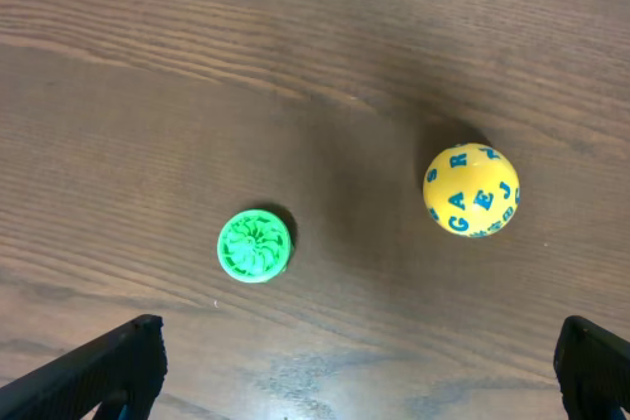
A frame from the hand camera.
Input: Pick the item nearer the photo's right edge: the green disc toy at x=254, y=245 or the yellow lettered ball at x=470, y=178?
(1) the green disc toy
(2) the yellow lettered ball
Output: 2
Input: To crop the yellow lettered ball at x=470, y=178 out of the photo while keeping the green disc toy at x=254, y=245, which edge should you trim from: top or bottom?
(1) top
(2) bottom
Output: 1
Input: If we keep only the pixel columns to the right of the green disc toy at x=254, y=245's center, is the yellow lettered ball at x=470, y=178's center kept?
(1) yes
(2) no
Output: 1
